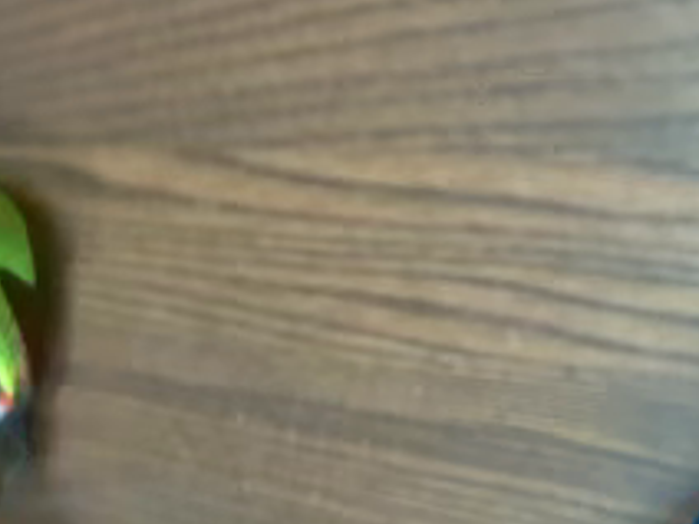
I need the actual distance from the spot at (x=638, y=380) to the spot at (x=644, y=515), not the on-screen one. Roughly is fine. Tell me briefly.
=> Going straight from the spot at (x=638, y=380) to the spot at (x=644, y=515) covers 4 cm.
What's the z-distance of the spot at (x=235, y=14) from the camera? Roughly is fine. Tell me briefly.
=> From the viewpoint of this photo, the spot at (x=235, y=14) is 30 cm away.
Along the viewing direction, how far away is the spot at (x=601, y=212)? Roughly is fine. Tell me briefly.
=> Measured from the camera, the spot at (x=601, y=212) is 25 cm away.
